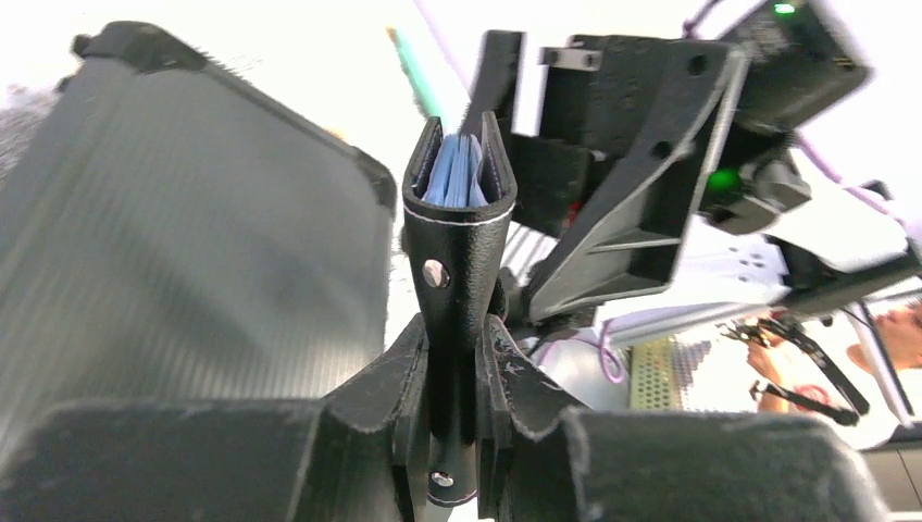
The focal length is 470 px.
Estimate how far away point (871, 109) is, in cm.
60.4
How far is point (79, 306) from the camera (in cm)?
19.6
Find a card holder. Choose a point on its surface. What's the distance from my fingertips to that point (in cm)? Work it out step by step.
Where the fingertips would meet: pixel (456, 325), depth: about 14.9 cm
Card holder: pixel (456, 223), depth: about 9.2 cm
Forward = object depth - fingertip depth = 9.2 - 14.9 = -5.7 cm
Right of the fingertips: about 0.1 cm
Down from the fingertips: about -2.7 cm
Total distance = sqrt(forward^2 + right^2 + down^2) = sqrt((-5.7)^2 + 0.1^2 + (-2.7)^2) = 6.3 cm
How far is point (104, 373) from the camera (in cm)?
19.4
